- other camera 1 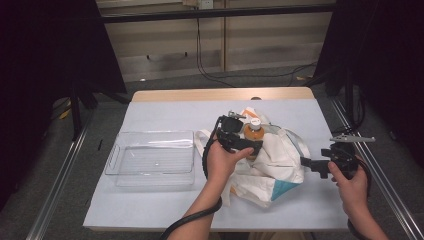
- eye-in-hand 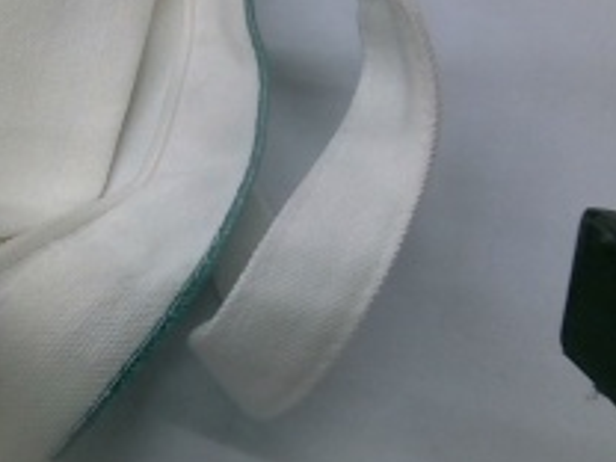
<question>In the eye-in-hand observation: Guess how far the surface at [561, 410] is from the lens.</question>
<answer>0.152 metres.</answer>
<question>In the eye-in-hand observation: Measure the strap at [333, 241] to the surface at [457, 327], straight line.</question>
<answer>0.053 metres.</answer>
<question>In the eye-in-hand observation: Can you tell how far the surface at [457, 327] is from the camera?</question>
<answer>0.162 metres.</answer>
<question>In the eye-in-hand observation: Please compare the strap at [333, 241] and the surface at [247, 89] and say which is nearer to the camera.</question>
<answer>The strap at [333, 241].</answer>
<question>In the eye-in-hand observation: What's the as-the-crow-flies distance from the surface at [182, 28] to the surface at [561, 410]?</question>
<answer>0.129 metres.</answer>
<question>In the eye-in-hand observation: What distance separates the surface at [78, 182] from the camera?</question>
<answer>0.150 metres.</answer>
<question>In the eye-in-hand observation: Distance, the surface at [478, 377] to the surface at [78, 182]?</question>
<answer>0.104 metres.</answer>
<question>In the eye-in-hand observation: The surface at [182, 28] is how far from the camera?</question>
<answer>0.167 metres.</answer>
